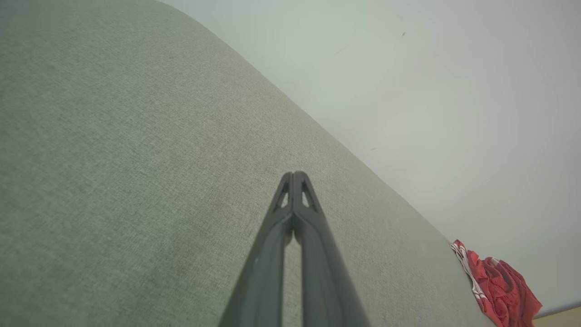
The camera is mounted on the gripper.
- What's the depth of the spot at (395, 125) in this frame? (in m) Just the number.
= 0.620
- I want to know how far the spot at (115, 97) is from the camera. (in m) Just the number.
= 0.181
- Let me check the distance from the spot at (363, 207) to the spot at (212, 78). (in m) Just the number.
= 0.286
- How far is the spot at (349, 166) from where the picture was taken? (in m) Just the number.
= 0.406
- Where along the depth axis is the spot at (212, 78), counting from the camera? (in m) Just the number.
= 0.292
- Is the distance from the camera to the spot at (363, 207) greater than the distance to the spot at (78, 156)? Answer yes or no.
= yes
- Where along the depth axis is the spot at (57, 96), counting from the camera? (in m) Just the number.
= 0.152
